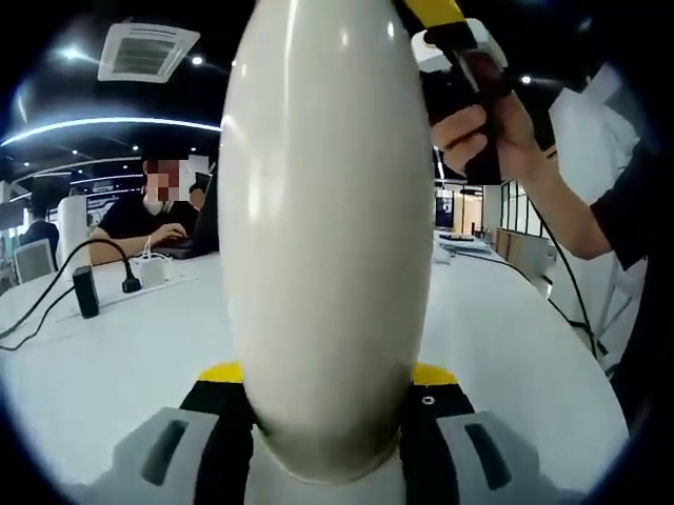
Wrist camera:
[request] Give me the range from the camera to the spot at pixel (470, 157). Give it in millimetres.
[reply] Roughly 121mm.
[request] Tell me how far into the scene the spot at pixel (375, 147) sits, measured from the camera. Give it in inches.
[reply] That's 1.7in.
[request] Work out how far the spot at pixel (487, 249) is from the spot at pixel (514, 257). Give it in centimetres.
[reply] Estimated: 355.3cm.
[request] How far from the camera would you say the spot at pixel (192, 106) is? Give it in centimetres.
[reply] Somewhere near 227.5cm.
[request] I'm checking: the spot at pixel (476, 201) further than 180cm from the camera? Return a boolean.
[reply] true
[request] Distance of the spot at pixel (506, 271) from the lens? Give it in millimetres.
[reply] I'd estimate 374mm.
